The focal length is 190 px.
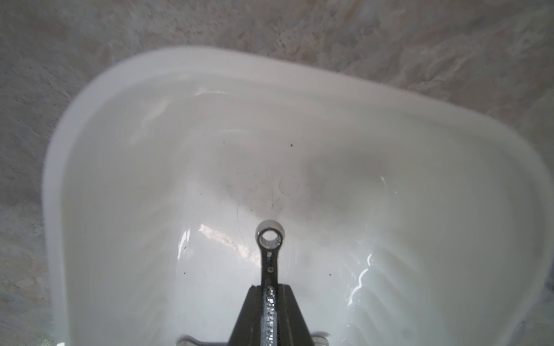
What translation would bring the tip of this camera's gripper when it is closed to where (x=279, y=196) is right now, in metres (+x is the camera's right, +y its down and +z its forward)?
(0.005, -0.040, 0.030)

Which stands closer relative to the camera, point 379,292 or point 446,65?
point 446,65

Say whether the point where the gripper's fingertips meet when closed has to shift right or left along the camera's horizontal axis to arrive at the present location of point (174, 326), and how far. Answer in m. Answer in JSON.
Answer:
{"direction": "left", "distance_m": 0.075}

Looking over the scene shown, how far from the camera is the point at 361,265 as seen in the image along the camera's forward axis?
0.445ft

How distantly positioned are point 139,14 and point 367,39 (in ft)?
0.41

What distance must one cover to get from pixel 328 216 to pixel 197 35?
0.417ft

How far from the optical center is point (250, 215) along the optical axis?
12.8cm

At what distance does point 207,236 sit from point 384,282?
0.13 m

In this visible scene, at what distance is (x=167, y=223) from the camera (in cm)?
12.8

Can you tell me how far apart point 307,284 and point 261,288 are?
2.57 inches

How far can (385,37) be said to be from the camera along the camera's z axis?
107 mm

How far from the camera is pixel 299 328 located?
66 millimetres

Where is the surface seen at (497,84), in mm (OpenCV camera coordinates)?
(131, -50, 112)

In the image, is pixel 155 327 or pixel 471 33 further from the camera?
pixel 155 327

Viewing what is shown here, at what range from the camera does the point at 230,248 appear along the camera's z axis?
134mm

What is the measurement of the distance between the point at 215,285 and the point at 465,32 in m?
0.21

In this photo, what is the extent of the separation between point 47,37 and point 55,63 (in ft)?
0.04

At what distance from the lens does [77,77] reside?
115 millimetres

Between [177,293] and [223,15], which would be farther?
[177,293]

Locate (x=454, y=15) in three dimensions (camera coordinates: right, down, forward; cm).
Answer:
(9.9, -8.2, 10.4)

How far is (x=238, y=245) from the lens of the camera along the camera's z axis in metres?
0.13

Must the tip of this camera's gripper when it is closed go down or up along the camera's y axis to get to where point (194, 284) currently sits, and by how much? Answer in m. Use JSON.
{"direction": "down", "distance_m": 0.021}

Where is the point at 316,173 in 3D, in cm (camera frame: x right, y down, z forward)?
(2.9, -0.3, 12.1)

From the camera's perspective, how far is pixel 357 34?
107 mm

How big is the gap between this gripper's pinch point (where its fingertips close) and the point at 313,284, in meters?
0.06
